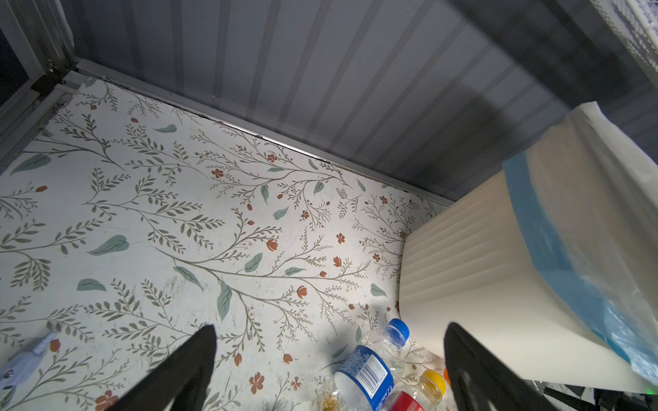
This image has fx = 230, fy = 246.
The point at (240,21) or the point at (206,85), farther from camera?

the point at (206,85)

The point at (542,96) or the point at (99,252), farther from camera?

the point at (542,96)

So how far away from us is the point at (182,129) in this picture in inches? No need to be exact.

13 in

camera to the point at (600,64) distance pls
Measure in inches. No need to be exact.

13 in

What's the length of the vector from the point at (542,96) to the point at (206,85) in inches? No need to be exact.

22 in

Give me the direct distance from the point at (600,64) to the point at (182,129). Measure in inches. No need to be exact.

25 in

Is it more than 8 in from the camera to the point at (137,145)?

yes

Can you estimate how far the point at (99,252) is from the point at (137,145) in inches? No need to be exact.

5 in

